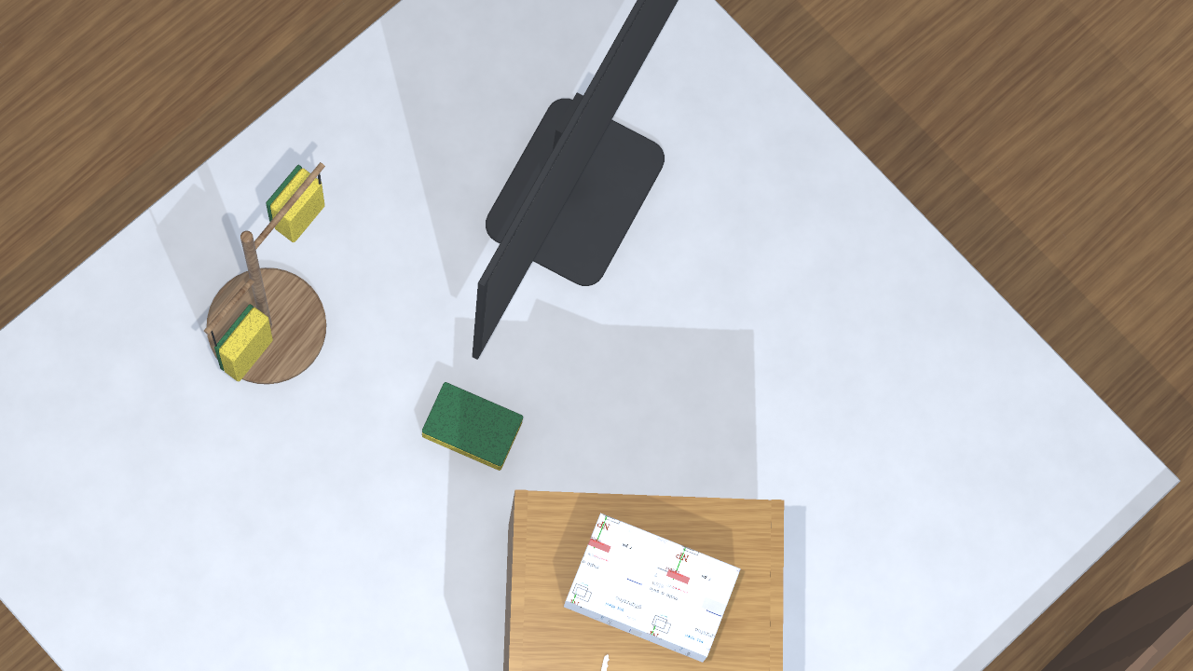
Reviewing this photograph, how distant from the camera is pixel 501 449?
329.3 centimetres

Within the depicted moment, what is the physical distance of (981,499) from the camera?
3351mm

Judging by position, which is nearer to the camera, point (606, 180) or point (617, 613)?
point (617, 613)

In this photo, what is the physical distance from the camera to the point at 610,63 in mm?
3016

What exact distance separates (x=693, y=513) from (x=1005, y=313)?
58.9cm

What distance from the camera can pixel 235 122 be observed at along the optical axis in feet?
13.628

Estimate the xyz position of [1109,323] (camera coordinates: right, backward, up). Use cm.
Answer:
(82.0, -416.6, 1.9)

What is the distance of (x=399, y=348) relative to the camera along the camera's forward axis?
335.1 cm

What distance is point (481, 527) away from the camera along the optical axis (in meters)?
3.299

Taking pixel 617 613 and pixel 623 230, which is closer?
pixel 617 613

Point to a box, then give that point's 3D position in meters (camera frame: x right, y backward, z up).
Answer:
(651,587), at (0.064, -3.002, -0.290)

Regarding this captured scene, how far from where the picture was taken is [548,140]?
3423mm

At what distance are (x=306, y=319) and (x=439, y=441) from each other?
0.771 ft

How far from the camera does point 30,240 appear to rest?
408.4 centimetres

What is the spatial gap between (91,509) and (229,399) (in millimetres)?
221

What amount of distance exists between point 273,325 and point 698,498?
0.623 meters

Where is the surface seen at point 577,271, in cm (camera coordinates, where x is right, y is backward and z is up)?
(-2.5, -338.1, 8.3)

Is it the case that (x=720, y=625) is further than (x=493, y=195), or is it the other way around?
(x=493, y=195)
